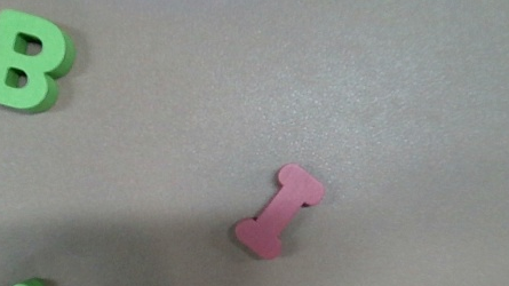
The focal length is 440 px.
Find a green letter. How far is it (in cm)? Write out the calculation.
Location: (17, 29)
Endpoints: (17, 109), (40, 18)
Size in the image = sqrt((40 - 17)^2 + (109 - 18)^2) = 94 px
Actual size ≈ 3.1 cm
Distance from the camera = focal length * actual size / size in the image = 440 * 3.1 / 94 = 14.5 cm
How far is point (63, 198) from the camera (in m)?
0.154
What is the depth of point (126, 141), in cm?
15.3
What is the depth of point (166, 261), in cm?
15.5
